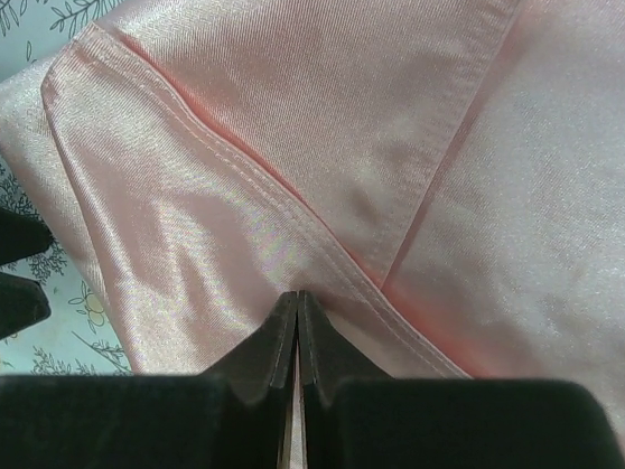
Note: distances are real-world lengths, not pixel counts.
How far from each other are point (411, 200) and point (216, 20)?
0.250ft

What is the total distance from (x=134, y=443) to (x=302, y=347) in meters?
0.07

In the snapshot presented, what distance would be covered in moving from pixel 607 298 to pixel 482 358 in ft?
0.13

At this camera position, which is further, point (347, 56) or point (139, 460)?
point (347, 56)

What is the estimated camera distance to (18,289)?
126mm

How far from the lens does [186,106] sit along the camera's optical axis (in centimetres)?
13.4

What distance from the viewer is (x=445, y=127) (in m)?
0.12

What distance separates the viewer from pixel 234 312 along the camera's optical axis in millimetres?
152

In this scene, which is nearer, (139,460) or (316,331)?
(139,460)

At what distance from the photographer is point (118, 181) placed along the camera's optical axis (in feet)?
0.47

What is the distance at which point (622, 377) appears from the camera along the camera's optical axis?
0.13 meters

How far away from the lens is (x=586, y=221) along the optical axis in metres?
0.12

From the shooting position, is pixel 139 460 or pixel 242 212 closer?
pixel 139 460

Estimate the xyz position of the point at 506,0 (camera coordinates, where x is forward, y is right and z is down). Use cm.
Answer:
(10.9, 4.8, -5.7)

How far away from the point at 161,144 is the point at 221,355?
0.247ft

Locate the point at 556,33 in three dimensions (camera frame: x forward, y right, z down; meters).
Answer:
(0.109, 0.059, -0.049)

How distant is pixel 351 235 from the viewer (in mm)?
137

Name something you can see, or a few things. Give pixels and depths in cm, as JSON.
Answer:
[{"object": "napkin", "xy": [279, 118], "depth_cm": 13.2}]
